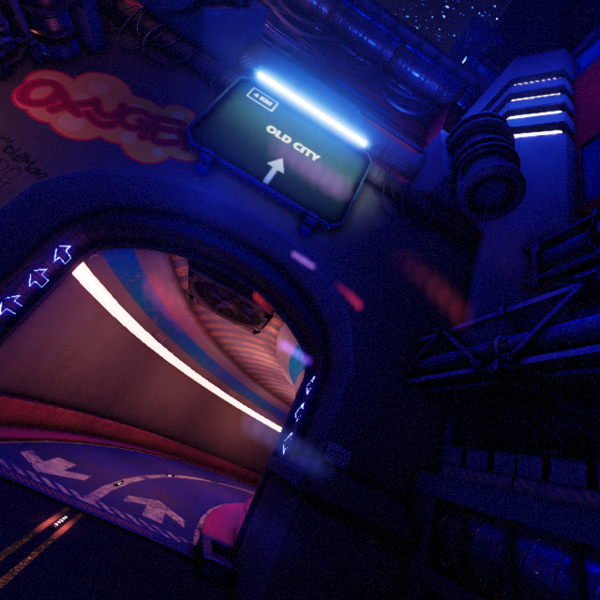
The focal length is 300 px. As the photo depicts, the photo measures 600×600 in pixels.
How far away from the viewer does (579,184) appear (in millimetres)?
16750

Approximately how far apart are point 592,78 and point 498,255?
56.2 ft

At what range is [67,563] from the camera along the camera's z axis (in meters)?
7.48

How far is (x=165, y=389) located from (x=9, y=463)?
64.3 ft

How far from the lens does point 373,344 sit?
12539 mm

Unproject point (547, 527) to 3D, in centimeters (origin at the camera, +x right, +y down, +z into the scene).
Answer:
(560, 515, 680)

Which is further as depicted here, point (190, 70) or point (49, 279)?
point (190, 70)

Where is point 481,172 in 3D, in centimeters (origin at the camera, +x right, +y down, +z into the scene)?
(782, -547, 1293)

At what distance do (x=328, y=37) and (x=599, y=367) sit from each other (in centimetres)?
3859

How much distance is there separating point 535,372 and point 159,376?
29.9m

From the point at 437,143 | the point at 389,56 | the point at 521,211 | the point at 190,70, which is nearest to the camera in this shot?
the point at 190,70

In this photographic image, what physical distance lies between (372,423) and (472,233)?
11932 millimetres

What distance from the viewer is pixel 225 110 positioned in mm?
13633

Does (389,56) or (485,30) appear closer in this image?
(389,56)

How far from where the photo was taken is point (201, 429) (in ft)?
121

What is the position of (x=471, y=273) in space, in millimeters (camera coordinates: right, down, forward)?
(9089, -1419, 15938)

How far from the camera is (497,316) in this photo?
9742 millimetres

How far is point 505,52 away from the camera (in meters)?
49.0

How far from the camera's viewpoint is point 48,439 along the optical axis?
54.8 feet

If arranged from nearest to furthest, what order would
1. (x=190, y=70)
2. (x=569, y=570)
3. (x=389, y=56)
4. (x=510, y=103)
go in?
1. (x=569, y=570)
2. (x=190, y=70)
3. (x=510, y=103)
4. (x=389, y=56)

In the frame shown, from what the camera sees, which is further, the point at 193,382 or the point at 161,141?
the point at 193,382

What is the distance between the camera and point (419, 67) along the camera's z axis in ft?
106

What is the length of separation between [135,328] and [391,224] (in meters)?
21.4
